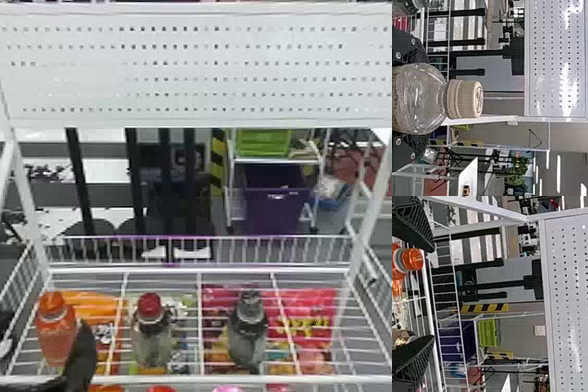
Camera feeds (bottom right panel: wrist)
How far is the spot at (x=501, y=296) located from the spot at (x=474, y=312), in meters? Number only. -> 0.66
Say how far the spot at (x=586, y=368) is from the spot at (x=539, y=335). In meters, please. Number only. -> 1.73
Less than 3 m from the camera: is that where the spot at (x=474, y=312) is? -> Yes
Compared to the spot at (x=524, y=342), how much farther from the lens is the spot at (x=484, y=255), in meters? Number only. -> 1.10
